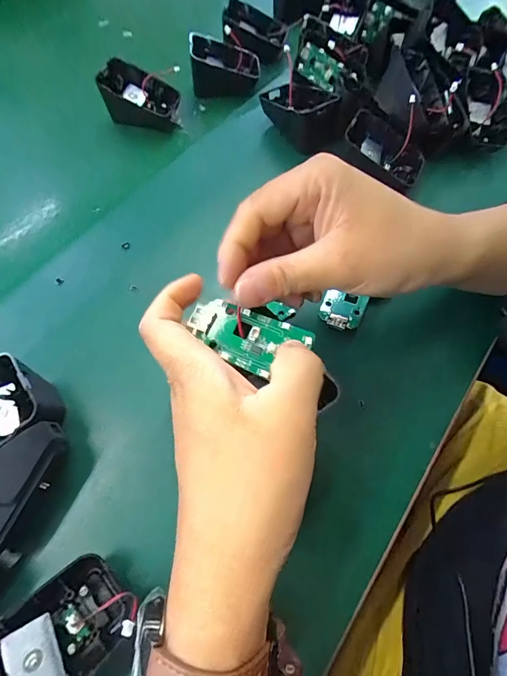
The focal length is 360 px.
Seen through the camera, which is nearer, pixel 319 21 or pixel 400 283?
pixel 400 283

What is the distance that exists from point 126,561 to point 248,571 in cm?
11.7

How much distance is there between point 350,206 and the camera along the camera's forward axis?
167 mm

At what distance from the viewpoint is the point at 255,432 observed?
0.13 metres

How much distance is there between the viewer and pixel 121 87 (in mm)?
338

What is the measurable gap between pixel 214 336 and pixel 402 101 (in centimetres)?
29.1

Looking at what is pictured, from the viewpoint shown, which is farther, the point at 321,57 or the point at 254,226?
the point at 321,57

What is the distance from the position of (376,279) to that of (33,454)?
7.56 inches

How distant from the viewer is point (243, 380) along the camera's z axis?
15.3cm

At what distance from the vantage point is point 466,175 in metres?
0.34

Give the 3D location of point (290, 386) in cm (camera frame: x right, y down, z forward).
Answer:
(1.4, 1.8, 13.7)

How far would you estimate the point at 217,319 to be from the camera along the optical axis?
188 millimetres

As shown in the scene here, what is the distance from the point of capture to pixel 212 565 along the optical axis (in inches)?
4.78

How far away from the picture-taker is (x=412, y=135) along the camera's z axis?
0.962 feet

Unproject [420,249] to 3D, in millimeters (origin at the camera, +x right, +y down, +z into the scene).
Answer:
(79, -42, 172)

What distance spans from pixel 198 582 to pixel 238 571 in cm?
1.5

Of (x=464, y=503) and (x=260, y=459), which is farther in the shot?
(x=464, y=503)

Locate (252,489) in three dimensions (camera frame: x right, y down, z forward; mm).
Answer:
(0, 52, 124)

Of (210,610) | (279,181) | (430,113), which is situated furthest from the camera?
(430,113)

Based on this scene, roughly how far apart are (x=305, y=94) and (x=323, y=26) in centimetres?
11.5

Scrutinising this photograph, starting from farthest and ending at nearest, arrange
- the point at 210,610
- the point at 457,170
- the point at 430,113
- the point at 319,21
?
the point at 319,21 > the point at 457,170 > the point at 430,113 > the point at 210,610

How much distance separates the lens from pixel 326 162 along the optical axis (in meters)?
0.17

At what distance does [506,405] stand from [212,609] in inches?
16.01
